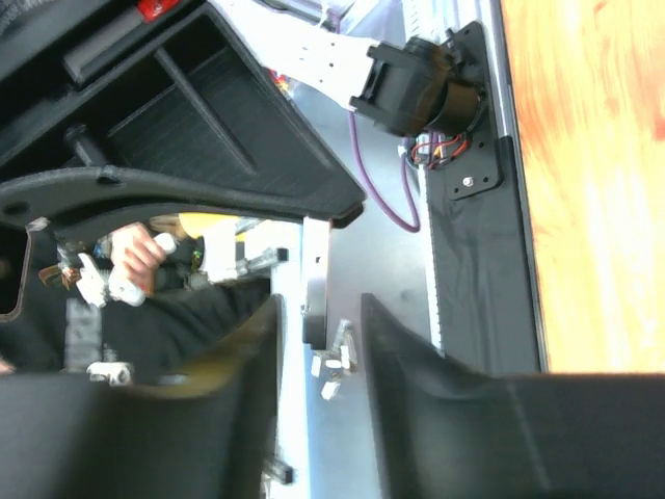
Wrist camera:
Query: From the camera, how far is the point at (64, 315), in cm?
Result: Depth: 86.3 cm.
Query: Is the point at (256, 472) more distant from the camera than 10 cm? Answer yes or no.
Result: No
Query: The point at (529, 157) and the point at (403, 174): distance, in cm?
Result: Estimated: 17.4 cm.
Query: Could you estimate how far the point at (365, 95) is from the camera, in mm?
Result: Depth: 387 mm.
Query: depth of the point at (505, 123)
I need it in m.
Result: The depth is 0.423 m.
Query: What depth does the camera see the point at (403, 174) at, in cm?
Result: Looks like 54.4 cm.
